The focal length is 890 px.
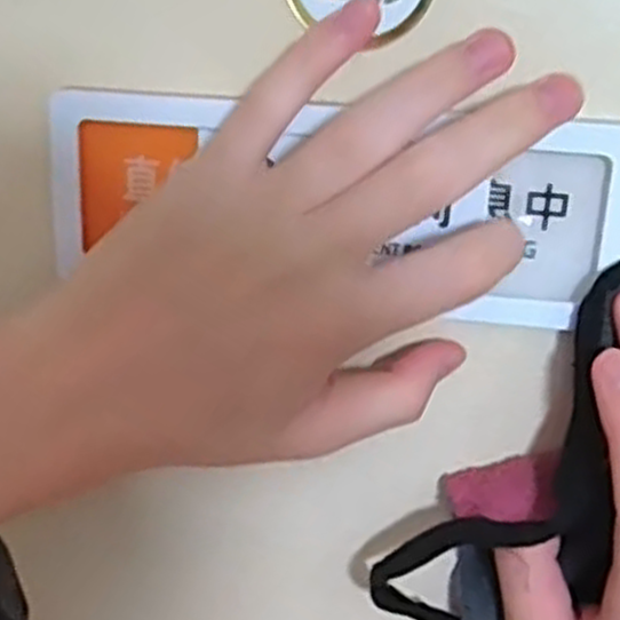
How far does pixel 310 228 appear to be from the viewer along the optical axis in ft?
0.823

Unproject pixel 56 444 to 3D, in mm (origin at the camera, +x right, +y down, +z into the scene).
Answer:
(-74, 39, 262)

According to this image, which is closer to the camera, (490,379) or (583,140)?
(583,140)

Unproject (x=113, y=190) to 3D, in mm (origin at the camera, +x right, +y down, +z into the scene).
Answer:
(-70, -43, 315)

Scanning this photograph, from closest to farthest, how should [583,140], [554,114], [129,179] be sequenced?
[554,114] → [583,140] → [129,179]

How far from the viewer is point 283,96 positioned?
25.5cm

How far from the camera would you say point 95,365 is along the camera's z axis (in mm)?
262

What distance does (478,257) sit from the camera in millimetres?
255

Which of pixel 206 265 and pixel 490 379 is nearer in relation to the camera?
pixel 206 265

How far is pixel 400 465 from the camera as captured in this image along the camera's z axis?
337 mm

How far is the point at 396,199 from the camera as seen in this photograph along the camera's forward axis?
241 mm

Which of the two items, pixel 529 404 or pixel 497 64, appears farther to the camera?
pixel 529 404

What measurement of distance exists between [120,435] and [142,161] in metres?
0.099

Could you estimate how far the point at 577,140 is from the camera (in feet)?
0.915

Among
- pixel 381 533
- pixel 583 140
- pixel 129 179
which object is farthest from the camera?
pixel 381 533

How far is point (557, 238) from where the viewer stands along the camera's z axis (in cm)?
29.4

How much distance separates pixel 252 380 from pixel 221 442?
2.6cm

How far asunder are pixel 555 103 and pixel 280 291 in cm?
9.3

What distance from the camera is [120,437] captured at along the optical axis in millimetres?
265

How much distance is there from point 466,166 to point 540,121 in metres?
0.026

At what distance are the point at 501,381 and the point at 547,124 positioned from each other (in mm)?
104

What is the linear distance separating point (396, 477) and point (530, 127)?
152mm

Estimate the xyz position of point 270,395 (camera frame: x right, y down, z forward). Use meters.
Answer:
(-0.012, 0.025, 0.263)
